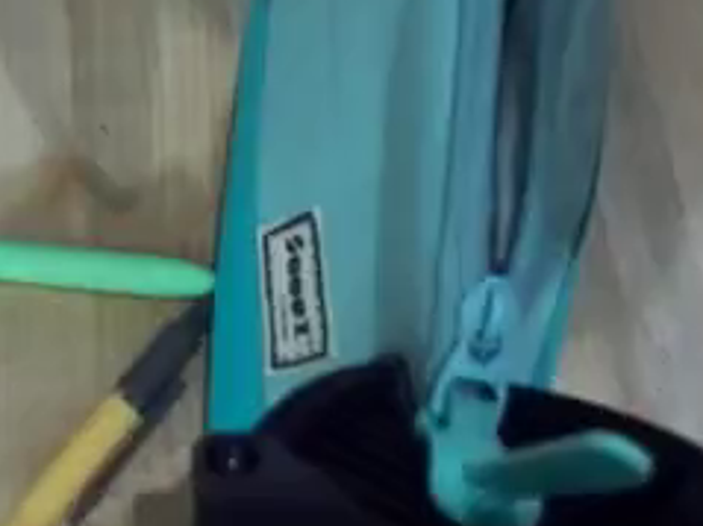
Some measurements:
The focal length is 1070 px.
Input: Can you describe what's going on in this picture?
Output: A teal zippered pouch with a small printed label lies on a pale wooden surface. To its left are a bright green rod-shaped object and something with a yellow and dark handle-like shape. Black gripper parts reach in from the bottom edge, over the end of the pouch.
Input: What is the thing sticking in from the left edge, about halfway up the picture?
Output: It is a smooth, bright green rod with a tapered tip, possibly a pen or marker.
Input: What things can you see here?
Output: A teal zippered pouch, a green rod-shaped object, a yellow and dark tool-like object, and black gripper parts.
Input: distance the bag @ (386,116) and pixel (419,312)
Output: about 39 millimetres
